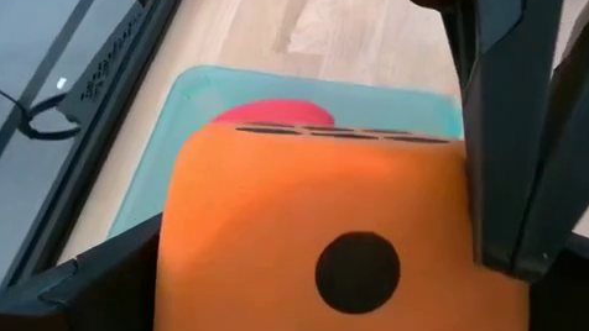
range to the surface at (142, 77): 0.359 m
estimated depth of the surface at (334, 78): 0.334 m
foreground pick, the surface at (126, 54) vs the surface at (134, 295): The surface at (134, 295)
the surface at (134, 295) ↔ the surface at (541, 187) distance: 0.077 m
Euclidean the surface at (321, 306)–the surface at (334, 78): 0.280 m
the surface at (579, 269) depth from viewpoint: 0.074 m
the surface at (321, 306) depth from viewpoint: 0.074 m
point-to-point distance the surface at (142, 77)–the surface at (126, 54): 0.027 m
